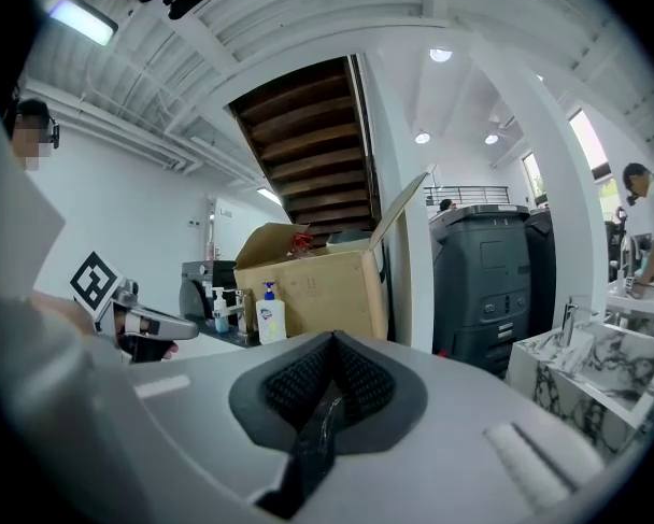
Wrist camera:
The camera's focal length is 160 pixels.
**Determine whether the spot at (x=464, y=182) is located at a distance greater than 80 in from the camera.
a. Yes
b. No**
a

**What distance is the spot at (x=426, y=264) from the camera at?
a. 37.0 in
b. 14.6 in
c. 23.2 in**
c

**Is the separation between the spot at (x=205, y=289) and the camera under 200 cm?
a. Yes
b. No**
a

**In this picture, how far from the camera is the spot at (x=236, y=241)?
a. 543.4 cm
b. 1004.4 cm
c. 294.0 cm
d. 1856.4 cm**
c

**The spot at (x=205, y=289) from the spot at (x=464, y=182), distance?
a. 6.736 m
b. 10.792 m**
a

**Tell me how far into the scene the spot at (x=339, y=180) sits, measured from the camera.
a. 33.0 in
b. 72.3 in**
b

